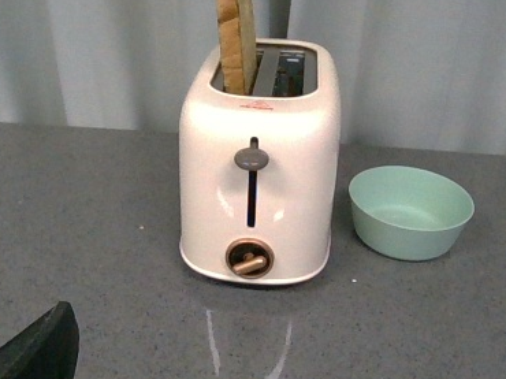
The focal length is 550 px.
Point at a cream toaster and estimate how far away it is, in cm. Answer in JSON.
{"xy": [259, 153], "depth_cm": 38.3}
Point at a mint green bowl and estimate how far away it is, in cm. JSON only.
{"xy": [410, 212], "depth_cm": 58.5}
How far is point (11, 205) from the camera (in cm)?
59.2
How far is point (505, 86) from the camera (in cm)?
68.4
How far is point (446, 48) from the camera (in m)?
0.666
